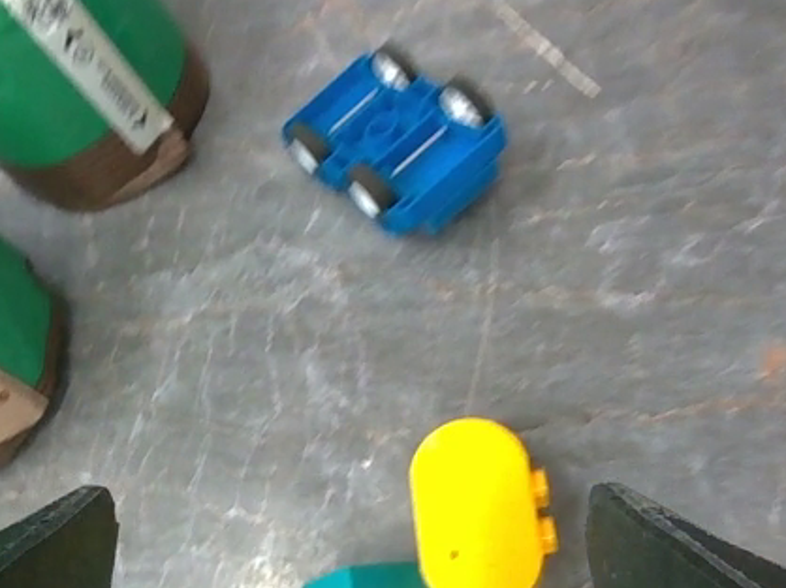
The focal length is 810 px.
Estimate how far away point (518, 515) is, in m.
0.258
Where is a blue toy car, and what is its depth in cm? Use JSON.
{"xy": [397, 136], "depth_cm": 31.7}
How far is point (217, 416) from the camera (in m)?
0.330
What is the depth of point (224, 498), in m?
0.318
